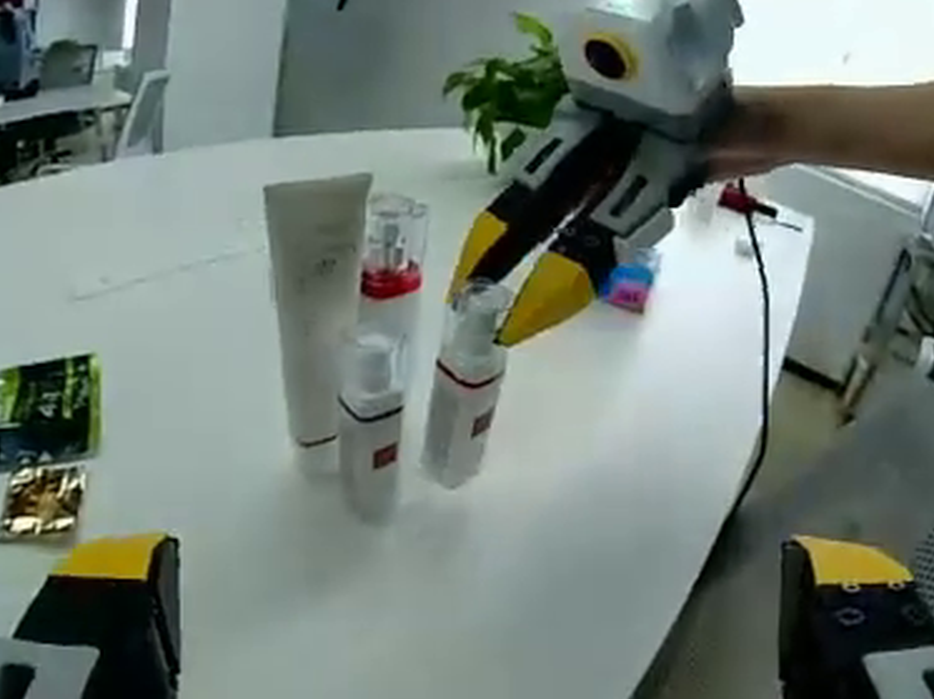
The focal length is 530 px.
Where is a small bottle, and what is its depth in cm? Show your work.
Pixel: (469, 369)
Opposite edges: (434, 377), (500, 391)
Apparent size = sqrt((500 - 434)^2 + (391 - 377)^2) = 67 px
True size: about 3.3 cm
Distance = focal length * true size / apparent size = 530 * 3.3 / 67 = 26.1 cm
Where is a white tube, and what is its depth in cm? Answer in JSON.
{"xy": [314, 219], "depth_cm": 24.0}
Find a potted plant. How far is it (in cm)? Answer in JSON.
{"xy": [509, 93], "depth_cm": 100.3}
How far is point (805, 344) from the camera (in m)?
2.136
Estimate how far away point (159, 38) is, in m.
2.197
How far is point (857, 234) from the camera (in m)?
1.864
